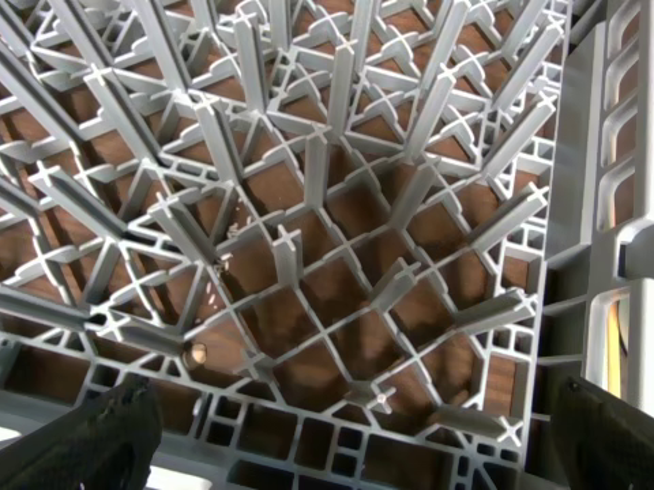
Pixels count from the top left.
For pixel x=649, y=389 versus pixel x=135, y=270, the deeper object is pixel x=135, y=270.
In the real scene, pixel x=627, y=147 and pixel x=649, y=389 are separated by 142 mm, point to point.
The segment joining pixel x=611, y=112 and pixel x=135, y=270 has a length of 293 mm.
In camera coordinates, pixel x=611, y=112 has a depth of 249 mm.
From the lens, pixel x=363, y=365 is about 258 mm away.
The distance between the camera and pixel x=627, y=147 comes out to 243 mm.
Pixel x=115, y=223 sits 252 mm from the camera.
Straight-line distance, pixel x=115, y=223 to pixel x=487, y=467: 247 mm.
